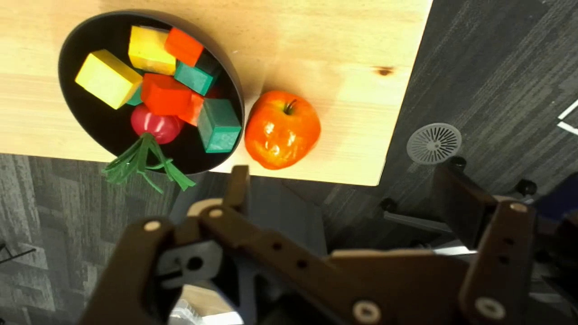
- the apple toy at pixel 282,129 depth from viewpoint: 35.0 centimeters
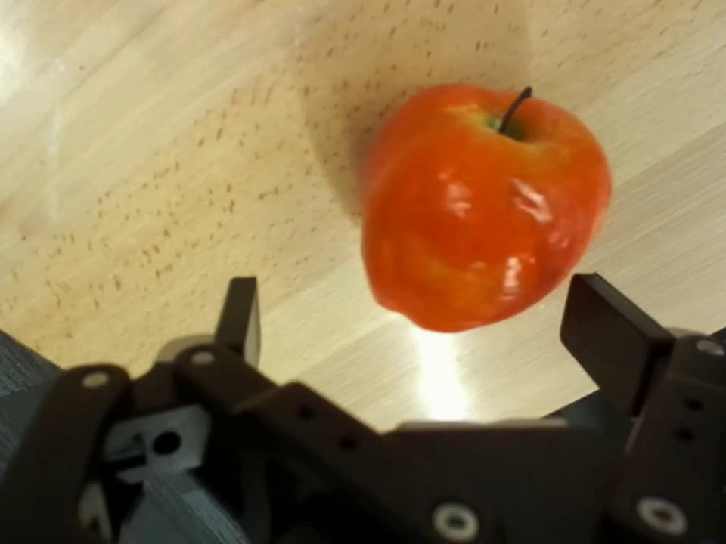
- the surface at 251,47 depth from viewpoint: 18.7 centimeters
